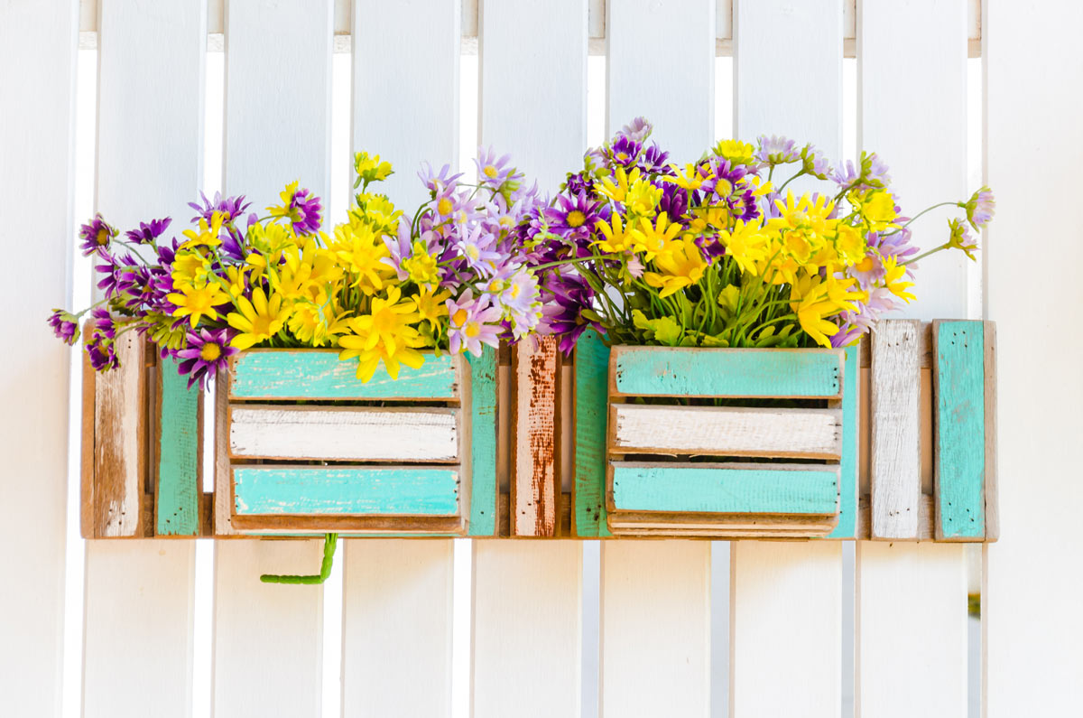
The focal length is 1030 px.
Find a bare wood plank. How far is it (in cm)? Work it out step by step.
Pixel: (726, 432)
Opposite edges: (610, 425), (841, 433)
Size in the image = √((841 − 610)² + (433 − 425)²) = 231 px
Real size ≈ 20.4 cm
Distance from the camera = focal length × real size / size in the image = 1030 × 20.4 / 231 = 91.0 cm
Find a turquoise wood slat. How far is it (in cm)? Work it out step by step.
Pixel: (336, 377)
Opposite edges: (234, 373), (455, 382)
Size in the image = √((455 − 234)² + (382 − 373)²) = 221 px
Real size ≈ 19.2 cm
Distance from the camera = focal length × real size / size in the image = 1030 × 19.2 / 221 = 89.5 cm
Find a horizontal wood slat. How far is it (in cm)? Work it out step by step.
Pixel: (725, 372)
Opposite edges: (610, 370), (841, 374)
Size in the image = √((841 − 610)² + (374 − 370)²) = 231 px
Real size ≈ 20.4 cm
Distance from the camera = focal length × real size / size in the image = 1030 × 20.4 / 231 = 91.0 cm
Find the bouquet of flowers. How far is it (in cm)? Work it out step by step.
Pixel: (321, 275)
Opposite edges: (49, 319), (525, 254)
Size in the image = √((525 − 49)² + (319 − 254)²) = 480 px
Real size ≈ 41.1 cm
Distance from the camera = focal length × real size / size in the image = 1030 × 41.1 / 480 = 88.2 cm
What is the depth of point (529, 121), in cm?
104.7
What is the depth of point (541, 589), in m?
1.03
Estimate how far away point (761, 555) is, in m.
1.03
